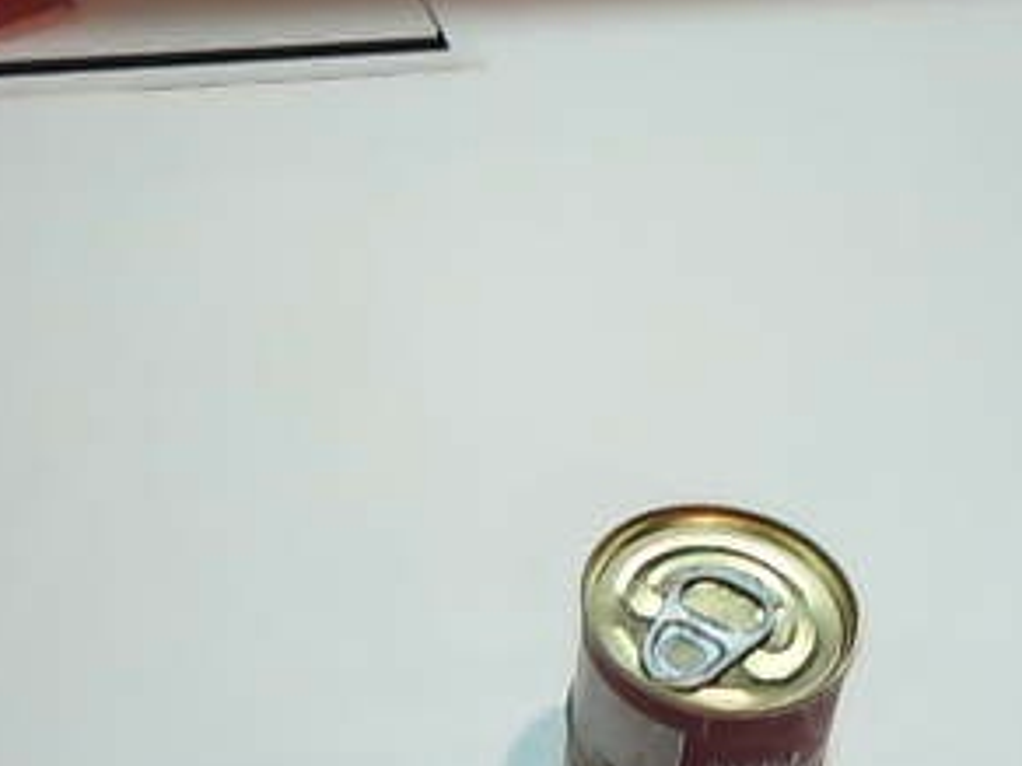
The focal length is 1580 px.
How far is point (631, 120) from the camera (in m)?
0.614
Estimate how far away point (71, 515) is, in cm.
41.9
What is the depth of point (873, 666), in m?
0.395
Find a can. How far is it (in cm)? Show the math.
Position in the image: (715, 617)
Endpoints: (581, 652), (842, 681)
Size in pixels = sqrt((842 - 581)^2 + (681 - 652)^2) = 263 px
Actual size ≈ 4.8 cm
Depth = focal length * actual size / size in pixels = 1580 * 4.8 / 263 = 28.8 cm
